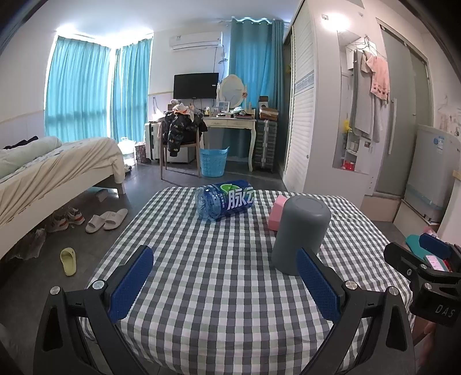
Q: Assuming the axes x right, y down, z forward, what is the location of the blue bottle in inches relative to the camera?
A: (-0.5, 0.2, 13.0)
